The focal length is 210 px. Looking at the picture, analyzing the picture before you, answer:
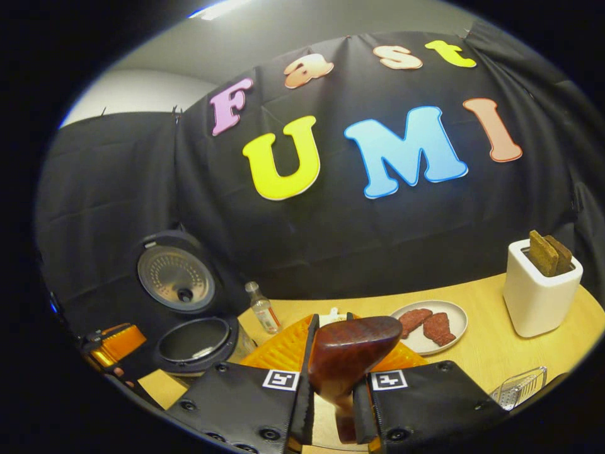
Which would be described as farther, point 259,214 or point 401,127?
point 259,214

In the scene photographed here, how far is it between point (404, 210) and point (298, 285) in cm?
50.9

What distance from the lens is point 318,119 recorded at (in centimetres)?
64.1

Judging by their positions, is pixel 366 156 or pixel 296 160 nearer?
pixel 366 156

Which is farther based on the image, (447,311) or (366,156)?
(366,156)

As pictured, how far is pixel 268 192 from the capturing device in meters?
0.738

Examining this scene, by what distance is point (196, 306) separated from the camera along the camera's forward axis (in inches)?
16.62

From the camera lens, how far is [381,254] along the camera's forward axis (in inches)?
24.84

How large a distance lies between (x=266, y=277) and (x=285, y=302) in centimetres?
14.5

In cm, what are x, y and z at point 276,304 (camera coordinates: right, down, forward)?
(-11.7, 36.8, 79.2)

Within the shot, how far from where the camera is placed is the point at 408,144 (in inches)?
21.35

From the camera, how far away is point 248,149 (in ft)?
2.466

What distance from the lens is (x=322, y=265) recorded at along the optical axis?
721mm

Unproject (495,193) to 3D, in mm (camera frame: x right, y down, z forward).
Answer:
(637, -136, 440)

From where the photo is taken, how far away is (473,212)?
1.592 feet

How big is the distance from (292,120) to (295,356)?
800 mm

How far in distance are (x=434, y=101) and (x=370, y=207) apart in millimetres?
529

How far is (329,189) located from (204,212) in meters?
0.579

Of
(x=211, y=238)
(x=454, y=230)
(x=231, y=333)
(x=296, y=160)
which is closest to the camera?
(x=231, y=333)

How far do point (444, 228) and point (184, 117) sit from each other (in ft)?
4.767

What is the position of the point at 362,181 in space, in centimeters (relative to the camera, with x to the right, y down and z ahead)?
(19.0, -17.0, 62.2)

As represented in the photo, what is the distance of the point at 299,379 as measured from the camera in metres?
0.059

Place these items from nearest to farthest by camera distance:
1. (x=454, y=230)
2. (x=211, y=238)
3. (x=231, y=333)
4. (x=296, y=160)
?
(x=231, y=333) → (x=454, y=230) → (x=296, y=160) → (x=211, y=238)
